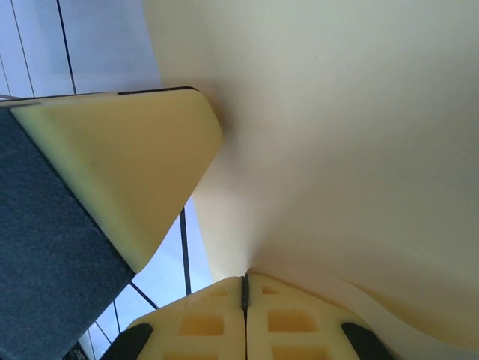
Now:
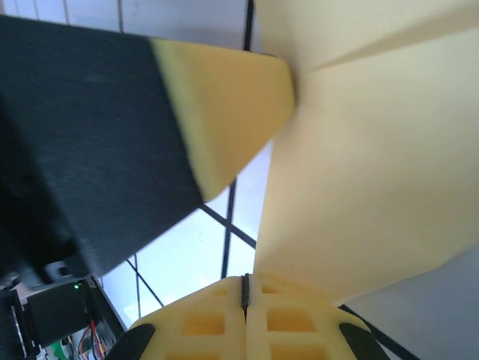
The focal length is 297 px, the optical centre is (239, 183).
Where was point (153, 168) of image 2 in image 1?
moved
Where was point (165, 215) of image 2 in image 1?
moved
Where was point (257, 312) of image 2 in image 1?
on the gripper
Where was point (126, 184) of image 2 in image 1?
moved
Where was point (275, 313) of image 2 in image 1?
on the gripper
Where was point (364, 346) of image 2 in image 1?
on the gripper
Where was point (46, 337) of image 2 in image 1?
out of view
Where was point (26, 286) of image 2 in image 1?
out of view
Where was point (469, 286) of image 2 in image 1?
out of view
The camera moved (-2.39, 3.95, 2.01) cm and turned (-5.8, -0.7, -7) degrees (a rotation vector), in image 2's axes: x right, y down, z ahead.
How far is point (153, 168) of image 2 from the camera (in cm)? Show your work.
In image 1: it moved, so can't triangulate
Depth: about 6.2 cm
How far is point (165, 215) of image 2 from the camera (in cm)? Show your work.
In image 1: it moved, so can't triangulate
Depth: about 6.7 cm
